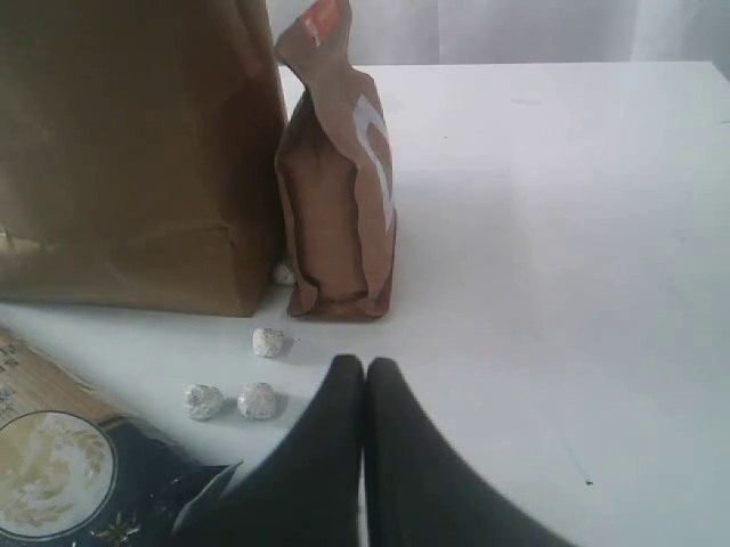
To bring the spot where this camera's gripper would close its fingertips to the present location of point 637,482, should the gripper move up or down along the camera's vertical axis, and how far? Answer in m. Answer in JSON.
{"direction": "down", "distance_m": 0.080}

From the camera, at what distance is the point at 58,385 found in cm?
31.4

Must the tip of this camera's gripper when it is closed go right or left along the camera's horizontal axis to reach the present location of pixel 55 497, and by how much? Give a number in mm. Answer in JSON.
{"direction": "left", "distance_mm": 140}

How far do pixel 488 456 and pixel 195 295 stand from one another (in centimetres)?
20.3

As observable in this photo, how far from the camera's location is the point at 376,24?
31.93 inches

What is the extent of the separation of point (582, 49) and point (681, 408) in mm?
606

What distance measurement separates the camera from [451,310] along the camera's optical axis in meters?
0.374

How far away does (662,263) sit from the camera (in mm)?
392

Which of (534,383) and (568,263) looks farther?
(568,263)

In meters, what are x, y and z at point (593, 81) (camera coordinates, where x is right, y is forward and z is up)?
(0.266, 0.656, 0.193)

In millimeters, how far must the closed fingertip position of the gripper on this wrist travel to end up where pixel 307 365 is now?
232

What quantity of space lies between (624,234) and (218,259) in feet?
0.967

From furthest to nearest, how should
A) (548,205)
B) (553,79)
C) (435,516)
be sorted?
(553,79) → (548,205) → (435,516)

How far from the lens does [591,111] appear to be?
594 millimetres

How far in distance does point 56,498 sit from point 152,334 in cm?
13.6

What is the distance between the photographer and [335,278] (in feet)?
1.131

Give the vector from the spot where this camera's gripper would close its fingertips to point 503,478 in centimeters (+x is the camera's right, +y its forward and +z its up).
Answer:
(6.9, 15.7, -8.1)

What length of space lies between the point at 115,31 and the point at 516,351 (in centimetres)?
27.3

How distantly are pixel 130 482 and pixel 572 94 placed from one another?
579mm

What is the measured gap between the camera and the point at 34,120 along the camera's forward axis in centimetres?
28.8

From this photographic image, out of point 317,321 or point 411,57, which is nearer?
point 317,321

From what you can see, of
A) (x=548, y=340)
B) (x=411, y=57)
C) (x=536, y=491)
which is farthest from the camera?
(x=411, y=57)

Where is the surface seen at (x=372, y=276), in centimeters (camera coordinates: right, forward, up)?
(0.5, 34.2, -1.8)

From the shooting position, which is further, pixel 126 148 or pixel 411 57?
pixel 411 57

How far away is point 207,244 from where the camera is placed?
1.108 ft

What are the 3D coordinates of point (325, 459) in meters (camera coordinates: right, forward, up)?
(-0.005, 0.077, -0.029)

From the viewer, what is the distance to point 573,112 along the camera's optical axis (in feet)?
1.964
